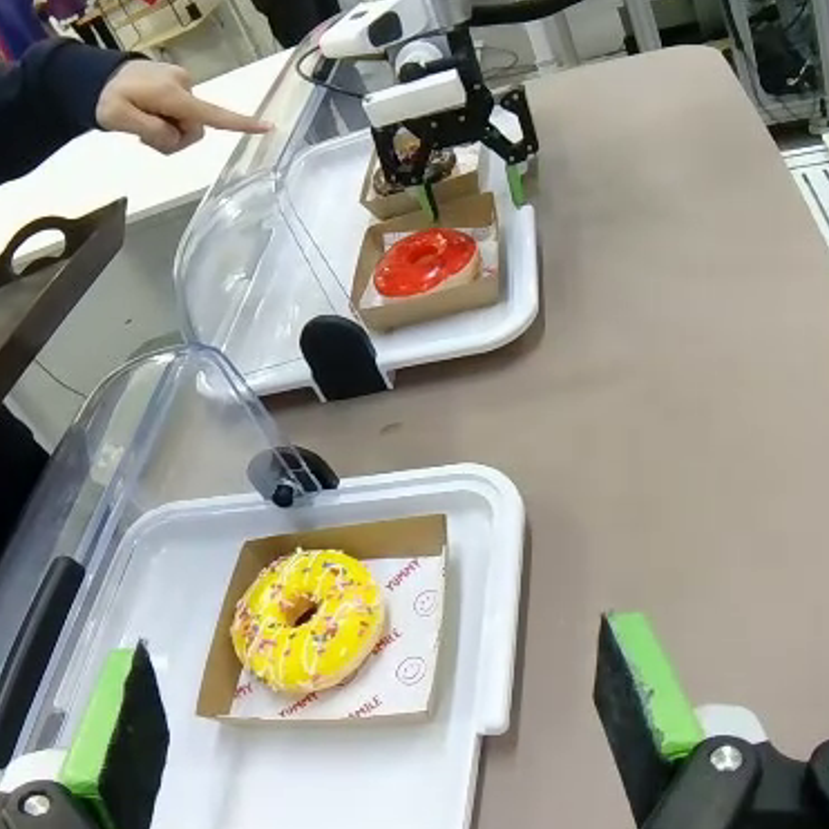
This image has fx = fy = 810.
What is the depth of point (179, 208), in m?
1.270
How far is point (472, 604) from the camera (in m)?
0.446
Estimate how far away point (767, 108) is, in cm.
216.8
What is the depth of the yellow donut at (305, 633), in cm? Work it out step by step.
Physical span ≈ 9.0 cm
Edges: (268, 682), (351, 557)
Apparent span = √((351 − 268)² + (682 − 557)²) = 150 px
Depth = focal length × physical span ÷ apparent span = 810 × 9.0 ÷ 150 = 48.6 cm
